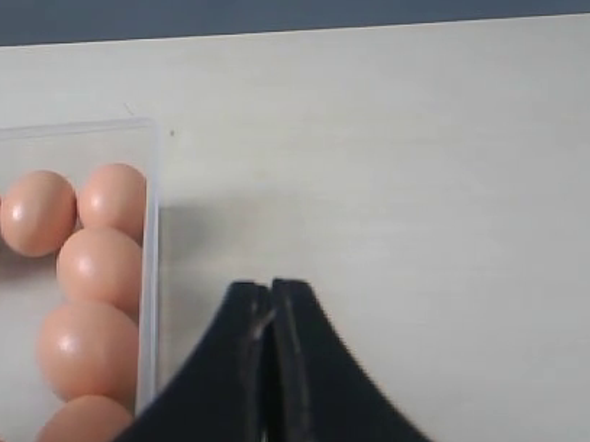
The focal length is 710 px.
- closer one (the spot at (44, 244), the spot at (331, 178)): the spot at (44, 244)
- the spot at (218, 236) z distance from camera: 38.8 cm
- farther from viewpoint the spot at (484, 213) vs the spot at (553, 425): the spot at (484, 213)
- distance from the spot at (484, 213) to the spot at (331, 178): 9.0 cm
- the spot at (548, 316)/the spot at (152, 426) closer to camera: the spot at (152, 426)
